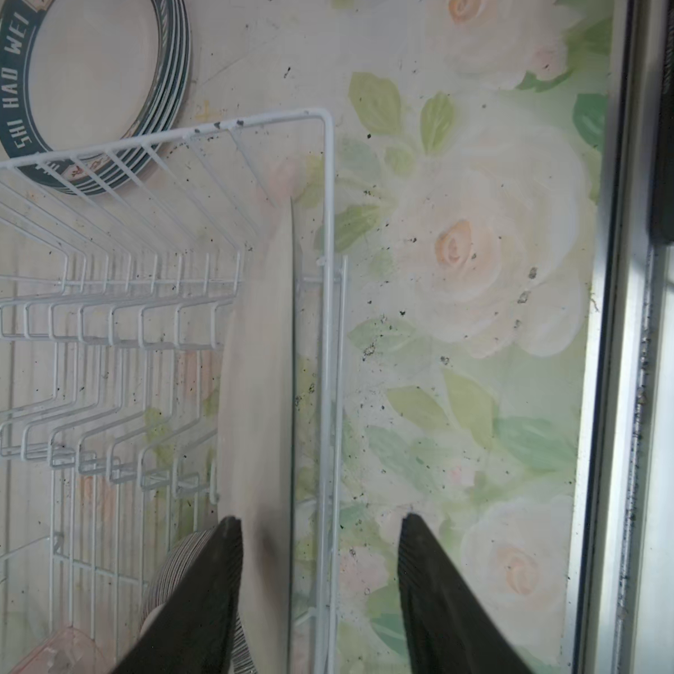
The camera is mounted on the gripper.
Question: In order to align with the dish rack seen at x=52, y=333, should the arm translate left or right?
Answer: left

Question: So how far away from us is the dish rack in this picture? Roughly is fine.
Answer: 364 mm

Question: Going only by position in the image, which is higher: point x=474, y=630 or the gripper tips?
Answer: the gripper tips

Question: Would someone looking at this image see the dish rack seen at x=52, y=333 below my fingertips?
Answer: no

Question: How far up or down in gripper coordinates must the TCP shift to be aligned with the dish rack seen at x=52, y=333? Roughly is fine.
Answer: down: 83 mm

